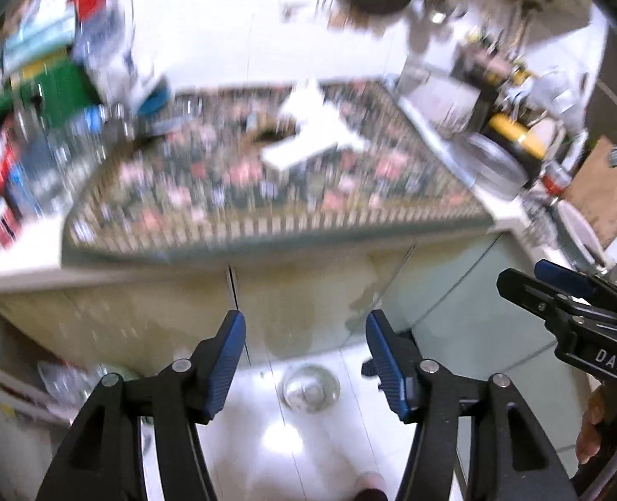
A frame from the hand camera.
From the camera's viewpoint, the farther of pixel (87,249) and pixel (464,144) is pixel (464,144).
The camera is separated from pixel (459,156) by 51.2 cm.
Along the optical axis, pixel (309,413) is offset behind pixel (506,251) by 27.0 cm.
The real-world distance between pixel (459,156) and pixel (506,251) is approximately 27.8 cm.
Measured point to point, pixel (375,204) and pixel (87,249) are 41.9 cm apart.
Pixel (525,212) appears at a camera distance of 47.3 cm.
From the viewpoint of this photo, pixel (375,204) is 38.0 cm away.
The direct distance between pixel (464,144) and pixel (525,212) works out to 23.7 cm.
